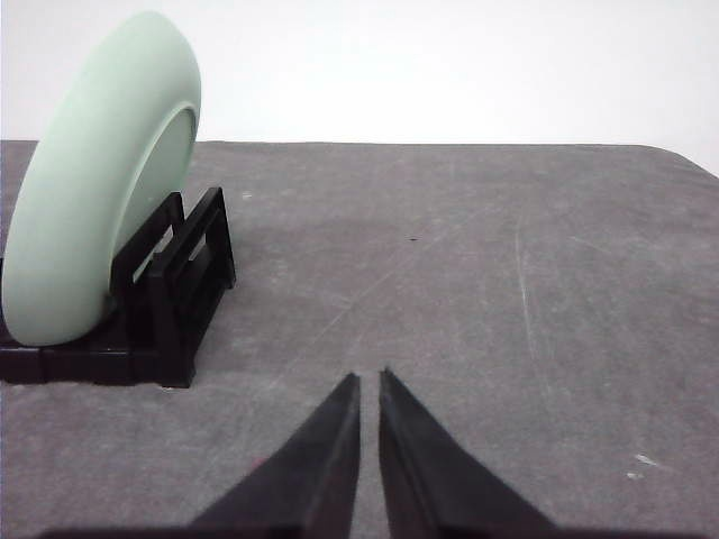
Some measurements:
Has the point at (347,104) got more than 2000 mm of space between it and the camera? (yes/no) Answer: No
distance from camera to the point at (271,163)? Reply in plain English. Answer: About 620 mm.
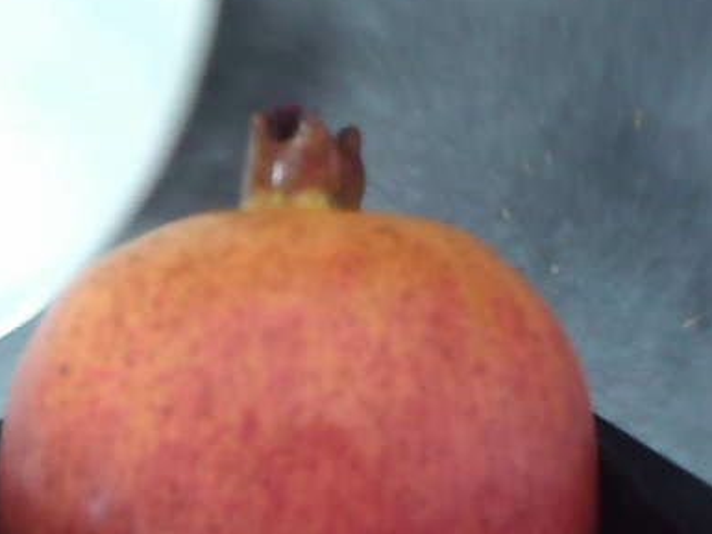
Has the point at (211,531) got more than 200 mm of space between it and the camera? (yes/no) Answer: No
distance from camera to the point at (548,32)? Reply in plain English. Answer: About 176 mm.
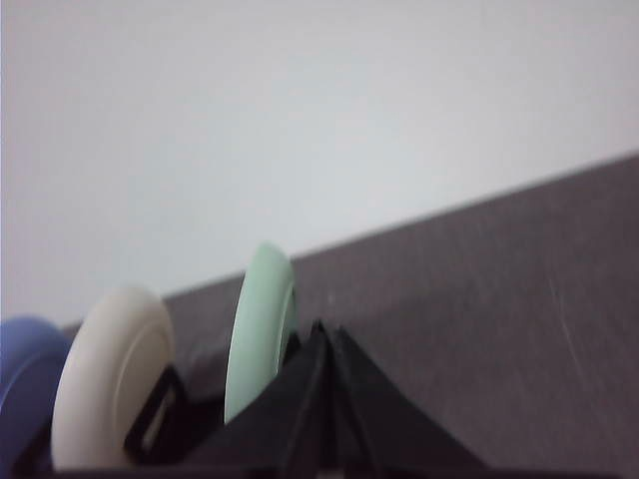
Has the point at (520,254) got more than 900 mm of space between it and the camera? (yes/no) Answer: No
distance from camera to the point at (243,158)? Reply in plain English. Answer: About 754 mm.
